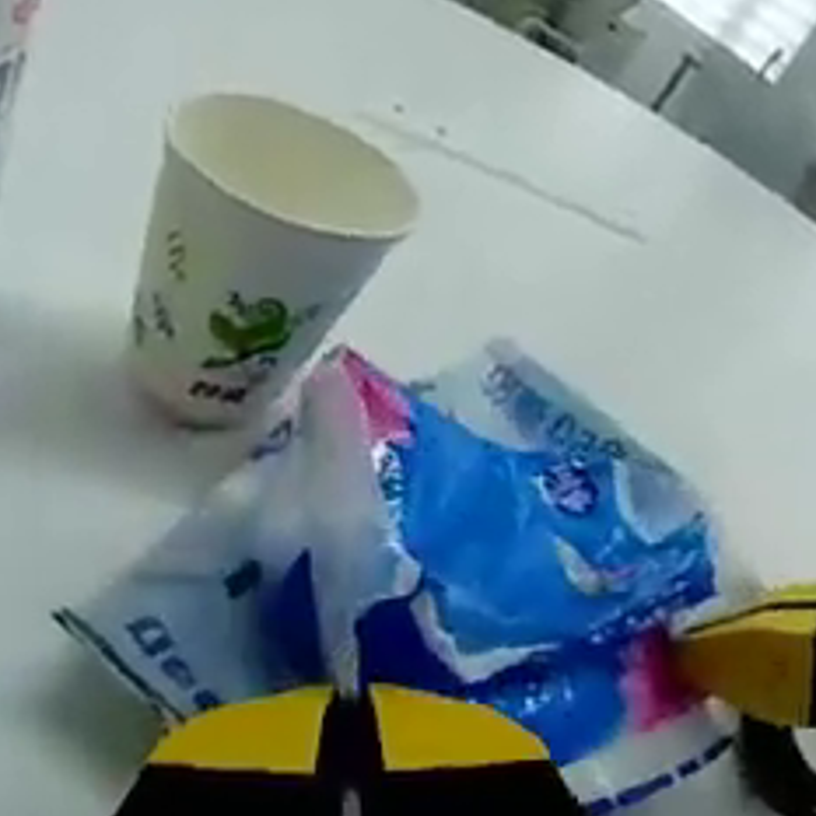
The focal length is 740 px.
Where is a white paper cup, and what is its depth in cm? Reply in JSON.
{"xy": [250, 246], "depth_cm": 17.2}
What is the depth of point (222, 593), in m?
0.168
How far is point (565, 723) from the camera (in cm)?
16.3
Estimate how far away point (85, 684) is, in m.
0.150
